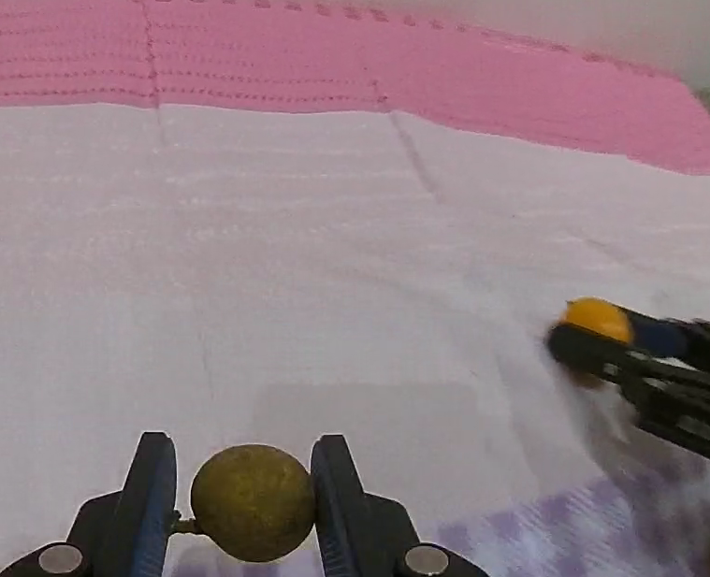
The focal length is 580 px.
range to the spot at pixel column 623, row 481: 0.260 m
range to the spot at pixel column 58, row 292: 0.218 m
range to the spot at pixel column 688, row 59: 0.594 m
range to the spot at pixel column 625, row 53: 0.563 m
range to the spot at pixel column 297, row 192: 0.295 m
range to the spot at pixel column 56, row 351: 0.204 m
